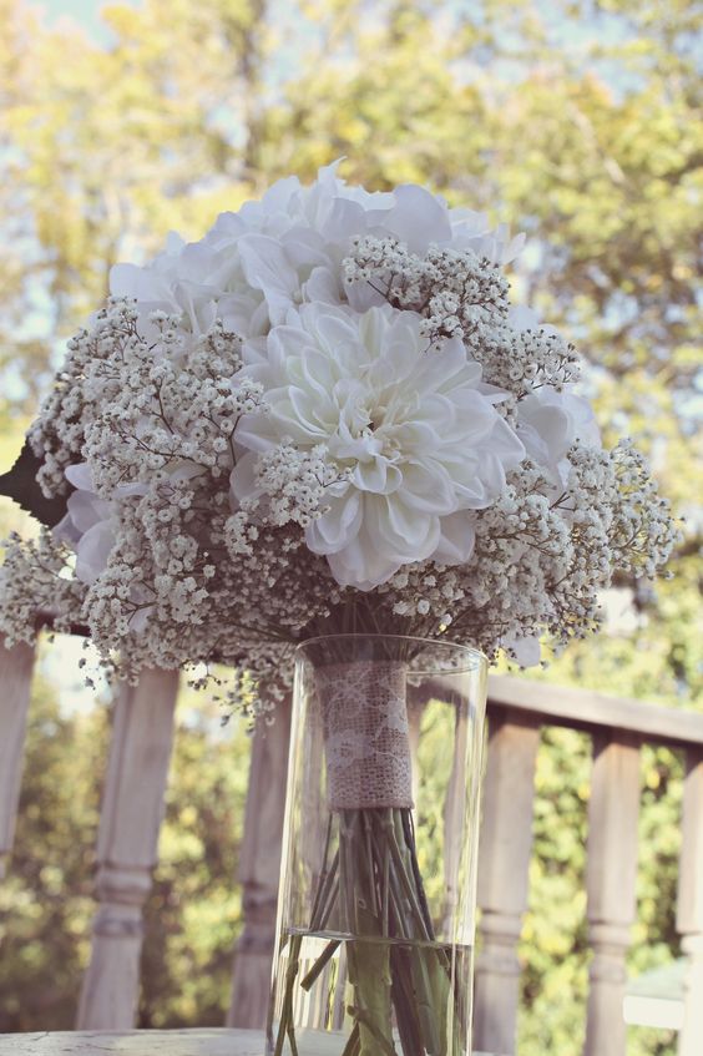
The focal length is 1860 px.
Operator: width check, the lace ribbon wrap at [365, 734] vs 30mm: is it wider
Reply YES or NO.
Robot: YES.
Operator: I'm about to grab the white dahlia at [382, 436]. How wide is it, in millimeters? Number only.
Robot: 154
Operator: Could you work out the distance between the white dahlia at [382, 436] and the lace ribbon wrap at [365, 734], in millimeters? Number only.
Robot: 179
Operator: Determine the length of the lace ribbon wrap at [365, 734]. [millimeters] Number only.
Robot: 85
Operator: camera to the white dahlia at [382, 436] distance pls
[millimeters] Number only.
Robot: 1027
Operator: Tell me how long the vase rim at [416, 640] is, end to end. [millimeters] Number only.
Robot: 111
Operator: depth from camera for the lace ribbon wrap at [365, 734]
[millimeters] Number only.
Robot: 1082
Operator: Depth of the vase rim at [416, 640] from the viewer, in millimeters? Number only.
Robot: 1092
